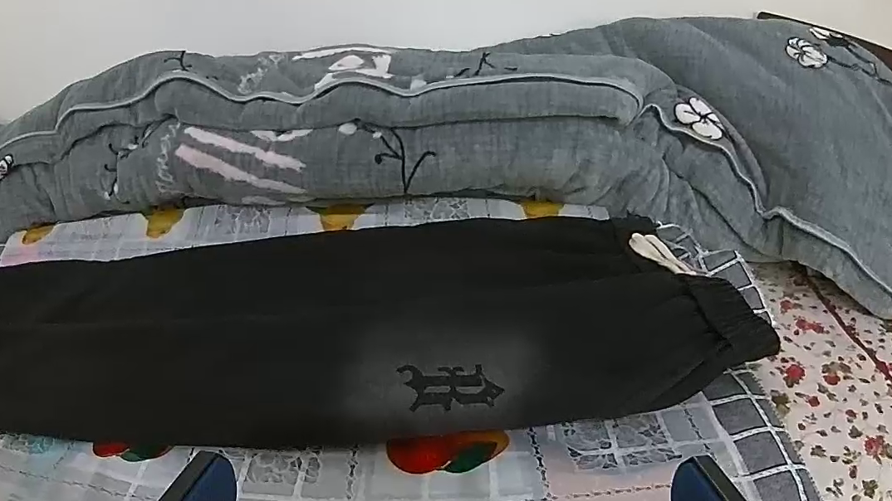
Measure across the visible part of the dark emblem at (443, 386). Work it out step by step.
Real span ≈ 6.4 cm
Opposite edges: (409, 388), (500, 385)
Span in the image = sqrt((500 - 409)^2 + (388 - 385)^2) = 91 px
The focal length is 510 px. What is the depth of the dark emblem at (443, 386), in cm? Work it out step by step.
Depth = focal length * real span / span in the image = 510 * 6.4 / 91 = 35.9 cm
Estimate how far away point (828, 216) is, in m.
0.441
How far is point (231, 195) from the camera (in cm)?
58.3
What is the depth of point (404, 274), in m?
0.497
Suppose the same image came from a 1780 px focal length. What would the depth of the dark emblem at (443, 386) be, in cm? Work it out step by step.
Depth = focal length * real span / span in the image = 1780 * 6.4 / 91 = 125.2 cm
